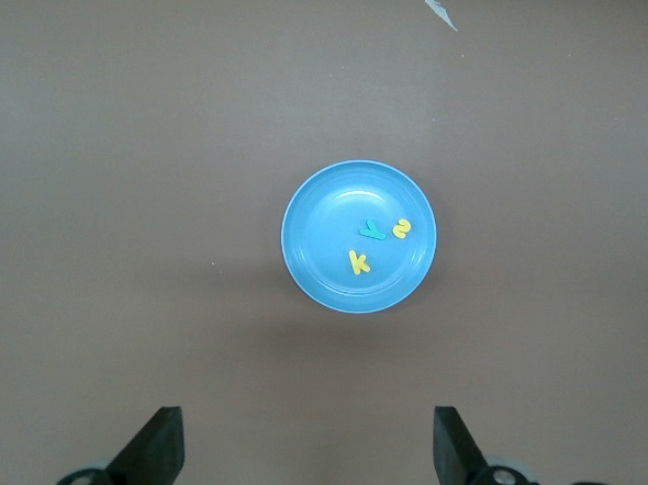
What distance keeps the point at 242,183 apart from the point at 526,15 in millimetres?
414

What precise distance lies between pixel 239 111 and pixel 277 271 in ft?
0.697

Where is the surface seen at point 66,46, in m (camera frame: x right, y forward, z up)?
(-0.321, 0.544, 0.245)

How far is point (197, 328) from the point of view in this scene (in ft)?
1.930

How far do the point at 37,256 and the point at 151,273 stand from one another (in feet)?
0.505

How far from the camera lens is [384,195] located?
55.2 cm

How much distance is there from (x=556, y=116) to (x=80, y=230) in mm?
641

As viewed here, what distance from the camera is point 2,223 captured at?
0.575m

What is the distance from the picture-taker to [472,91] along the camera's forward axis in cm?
53.9

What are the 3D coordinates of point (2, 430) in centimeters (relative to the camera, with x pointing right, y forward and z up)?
(-46.3, 61.5, -27.2)

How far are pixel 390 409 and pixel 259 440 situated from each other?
0.194 m

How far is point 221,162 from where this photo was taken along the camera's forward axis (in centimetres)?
55.8

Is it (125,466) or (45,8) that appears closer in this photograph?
(125,466)

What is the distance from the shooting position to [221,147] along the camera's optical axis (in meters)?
0.555

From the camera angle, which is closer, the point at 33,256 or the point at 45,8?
the point at 45,8

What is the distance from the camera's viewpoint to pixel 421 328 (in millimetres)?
581

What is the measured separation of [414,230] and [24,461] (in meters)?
0.652

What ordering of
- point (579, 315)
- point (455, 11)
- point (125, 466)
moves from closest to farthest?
1. point (125, 466)
2. point (455, 11)
3. point (579, 315)

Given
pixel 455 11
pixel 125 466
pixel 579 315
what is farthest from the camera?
pixel 579 315

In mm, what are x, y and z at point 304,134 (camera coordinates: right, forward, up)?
(-24, 551, 138)

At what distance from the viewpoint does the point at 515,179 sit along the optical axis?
552 mm

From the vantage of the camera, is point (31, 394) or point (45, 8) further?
point (31, 394)

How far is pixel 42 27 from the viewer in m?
0.541
